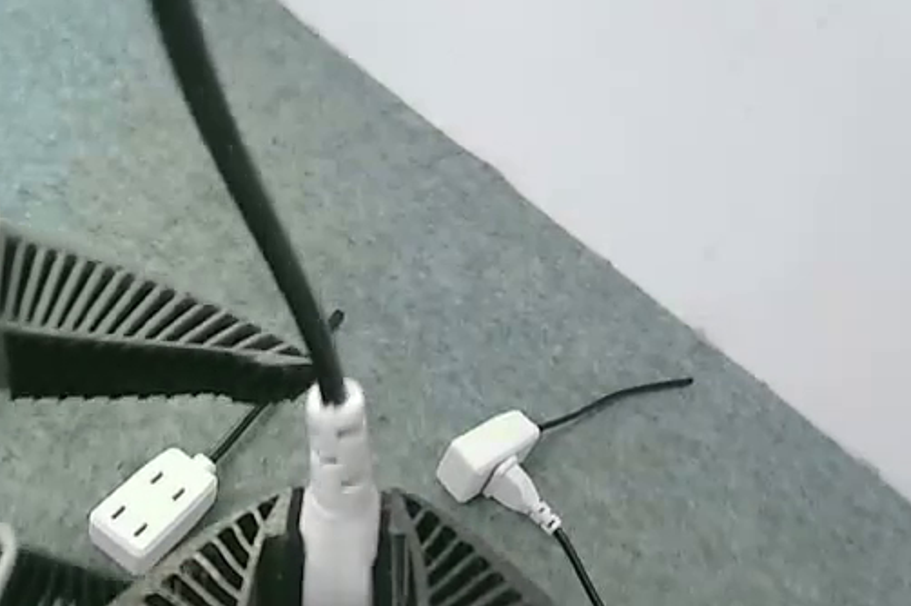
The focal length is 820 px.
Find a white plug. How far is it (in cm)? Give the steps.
Position in the image: (149, 512)
Endpoints: (107, 554), (204, 457)
Apparent size = sqrt((204 - 107)**2 + (554 - 457)**2) = 137 px
Real size ~ 5.3 cm
Depth = focal length * real size / apparent size = 820 * 5.3 / 137 = 31.7 cm
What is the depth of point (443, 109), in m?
0.592
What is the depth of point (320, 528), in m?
0.109
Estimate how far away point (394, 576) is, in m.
0.109
